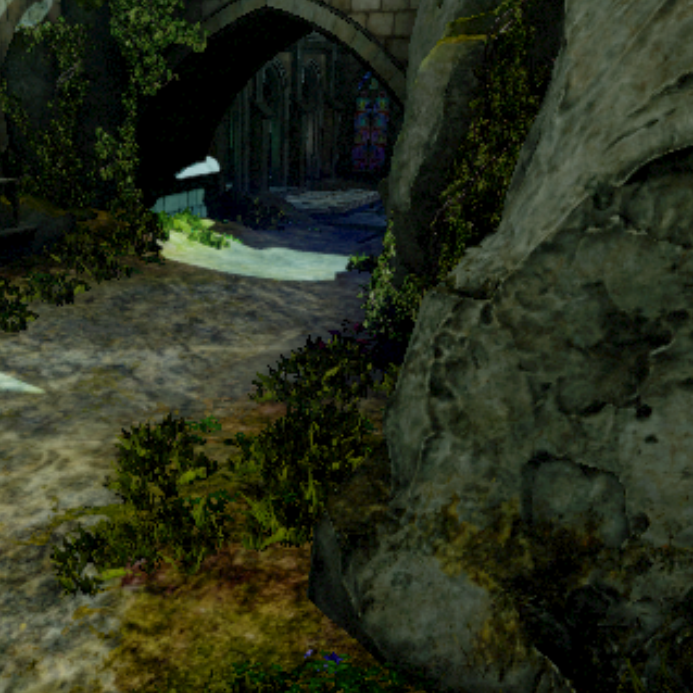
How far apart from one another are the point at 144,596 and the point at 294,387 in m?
4.70

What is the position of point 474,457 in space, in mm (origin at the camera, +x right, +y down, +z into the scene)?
(768, 729, 4563)

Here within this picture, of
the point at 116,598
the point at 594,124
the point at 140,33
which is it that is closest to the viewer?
the point at 594,124

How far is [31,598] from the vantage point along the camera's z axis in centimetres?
529

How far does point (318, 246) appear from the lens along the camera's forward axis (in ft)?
69.1

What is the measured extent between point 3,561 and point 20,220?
10.0m

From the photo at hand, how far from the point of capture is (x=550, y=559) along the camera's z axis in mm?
4234

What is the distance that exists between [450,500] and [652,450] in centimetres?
113

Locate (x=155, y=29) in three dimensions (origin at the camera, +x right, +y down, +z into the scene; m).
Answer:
(-4.34, -6.83, 16.04)

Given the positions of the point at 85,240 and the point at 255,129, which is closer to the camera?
the point at 85,240

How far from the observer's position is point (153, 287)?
45.1 feet

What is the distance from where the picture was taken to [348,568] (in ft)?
14.6

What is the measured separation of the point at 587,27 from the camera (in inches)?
201

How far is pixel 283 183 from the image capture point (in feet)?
100

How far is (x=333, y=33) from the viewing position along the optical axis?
15.0 m

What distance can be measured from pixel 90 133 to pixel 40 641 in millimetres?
13558

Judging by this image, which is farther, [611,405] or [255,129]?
[255,129]

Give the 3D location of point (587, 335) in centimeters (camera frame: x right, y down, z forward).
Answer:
(137, -1, 455)

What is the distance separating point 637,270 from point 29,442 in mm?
6639

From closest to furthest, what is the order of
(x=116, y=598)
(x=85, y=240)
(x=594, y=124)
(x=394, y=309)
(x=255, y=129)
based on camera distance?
(x=594, y=124) < (x=116, y=598) < (x=394, y=309) < (x=85, y=240) < (x=255, y=129)

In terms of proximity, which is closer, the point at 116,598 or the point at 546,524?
the point at 546,524

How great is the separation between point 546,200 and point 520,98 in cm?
547

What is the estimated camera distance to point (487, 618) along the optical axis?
401 cm
